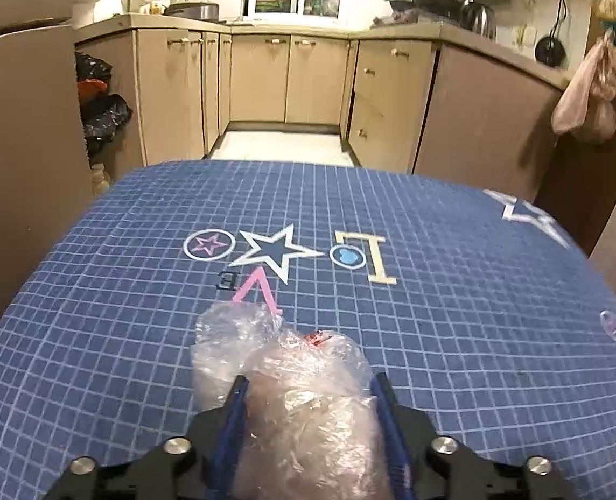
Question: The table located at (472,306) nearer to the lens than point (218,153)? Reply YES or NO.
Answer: YES

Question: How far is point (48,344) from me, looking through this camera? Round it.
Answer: 16 centimetres

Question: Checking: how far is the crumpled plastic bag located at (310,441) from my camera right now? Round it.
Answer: 8 centimetres

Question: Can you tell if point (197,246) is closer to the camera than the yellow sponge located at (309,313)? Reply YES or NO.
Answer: no yellow sponge in view

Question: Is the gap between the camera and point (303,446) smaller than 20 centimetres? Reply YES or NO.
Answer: YES

